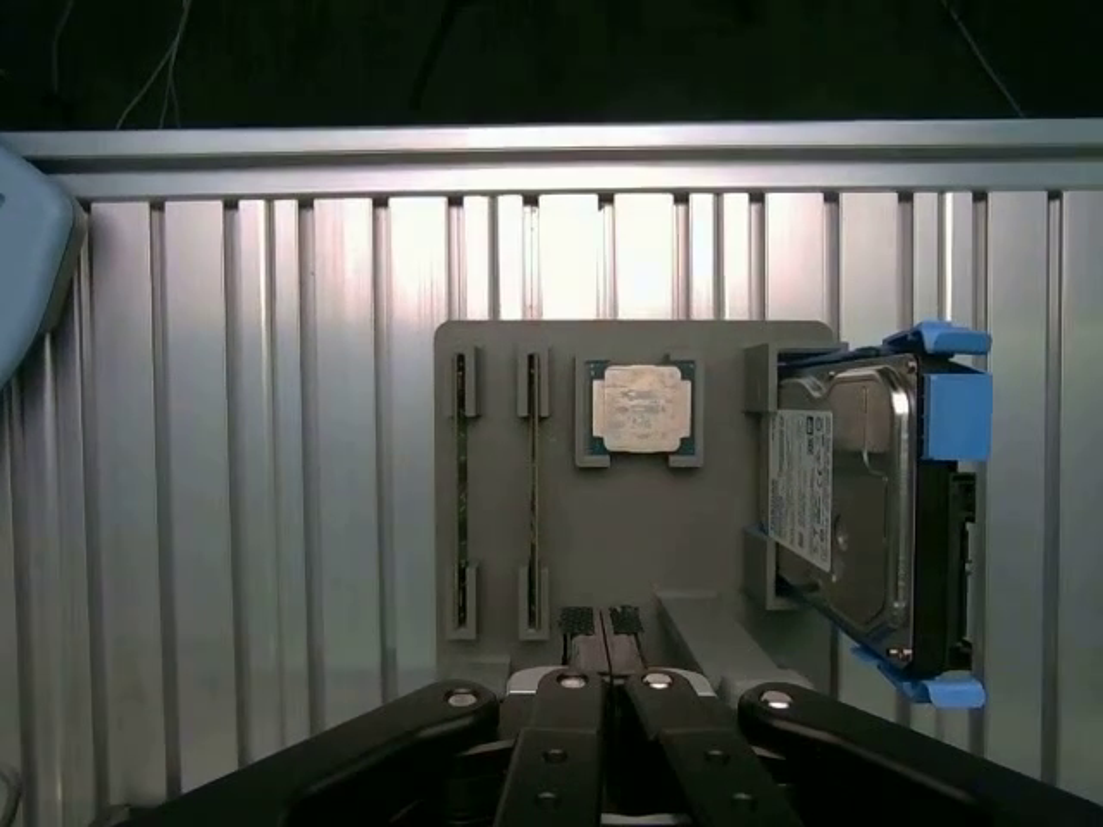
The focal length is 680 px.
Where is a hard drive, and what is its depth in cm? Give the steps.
Location: (871, 517)
Edges: (872, 354), (872, 652)
Size in the image = 652 - 354 = 298 px
Real size ~ 10.2 cm
Depth = focal length * real size / size in the image = 680 * 10.2 / 298 = 23.3 cm
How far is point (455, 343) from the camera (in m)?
0.353
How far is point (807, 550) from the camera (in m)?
0.280
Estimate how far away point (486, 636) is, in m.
0.352
